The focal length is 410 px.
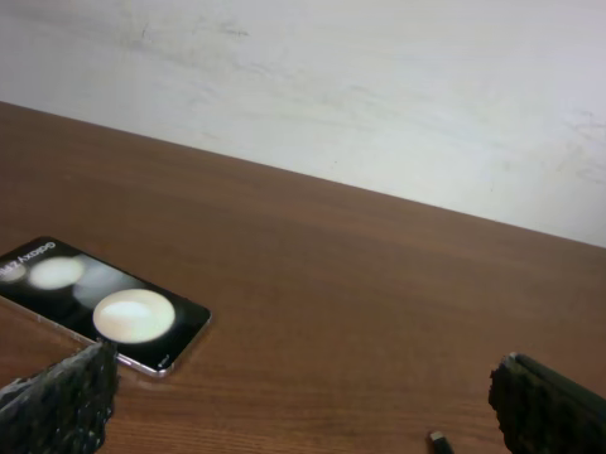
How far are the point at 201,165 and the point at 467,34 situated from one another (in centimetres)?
39.9

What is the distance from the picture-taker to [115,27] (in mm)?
520

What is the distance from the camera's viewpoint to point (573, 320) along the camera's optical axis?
0.48 m

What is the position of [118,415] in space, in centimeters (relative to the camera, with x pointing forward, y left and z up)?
(24.6, 11.1, -11.3)

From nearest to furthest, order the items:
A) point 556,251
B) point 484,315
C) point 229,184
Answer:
1. point 484,315
2. point 229,184
3. point 556,251

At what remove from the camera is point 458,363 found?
1.199 feet

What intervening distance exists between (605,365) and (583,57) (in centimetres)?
41.6

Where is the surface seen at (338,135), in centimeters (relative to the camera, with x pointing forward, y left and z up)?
(60.4, -5.3, 13.5)

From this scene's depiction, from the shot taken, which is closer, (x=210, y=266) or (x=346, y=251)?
(x=210, y=266)

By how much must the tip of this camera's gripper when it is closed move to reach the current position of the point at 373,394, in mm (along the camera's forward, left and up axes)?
(217, -52, -94)

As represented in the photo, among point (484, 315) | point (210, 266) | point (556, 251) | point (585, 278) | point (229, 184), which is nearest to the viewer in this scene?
point (210, 266)

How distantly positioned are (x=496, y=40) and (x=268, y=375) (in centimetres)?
52.3

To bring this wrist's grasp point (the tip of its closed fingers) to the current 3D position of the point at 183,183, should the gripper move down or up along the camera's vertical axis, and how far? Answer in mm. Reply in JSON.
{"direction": "up", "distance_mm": 87}

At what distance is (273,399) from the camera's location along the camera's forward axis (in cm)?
28.4

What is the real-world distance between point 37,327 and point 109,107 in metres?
0.38

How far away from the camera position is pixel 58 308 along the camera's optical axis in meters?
0.29

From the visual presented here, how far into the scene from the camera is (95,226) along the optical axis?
1.286ft

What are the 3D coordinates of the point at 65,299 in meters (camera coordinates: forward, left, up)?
(0.300, 0.172, -0.053)

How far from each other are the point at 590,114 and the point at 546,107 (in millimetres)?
74

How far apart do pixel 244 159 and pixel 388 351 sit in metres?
0.37

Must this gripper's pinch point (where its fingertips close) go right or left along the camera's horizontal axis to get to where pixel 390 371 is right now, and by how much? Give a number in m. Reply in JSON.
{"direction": "right", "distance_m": 0.071}

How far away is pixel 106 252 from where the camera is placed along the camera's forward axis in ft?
1.19

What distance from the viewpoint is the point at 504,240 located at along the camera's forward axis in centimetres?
63.4

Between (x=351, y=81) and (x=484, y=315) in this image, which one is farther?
(x=351, y=81)

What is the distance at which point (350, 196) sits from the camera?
0.61 meters

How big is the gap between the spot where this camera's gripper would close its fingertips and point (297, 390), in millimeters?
218

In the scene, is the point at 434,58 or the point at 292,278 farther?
the point at 434,58
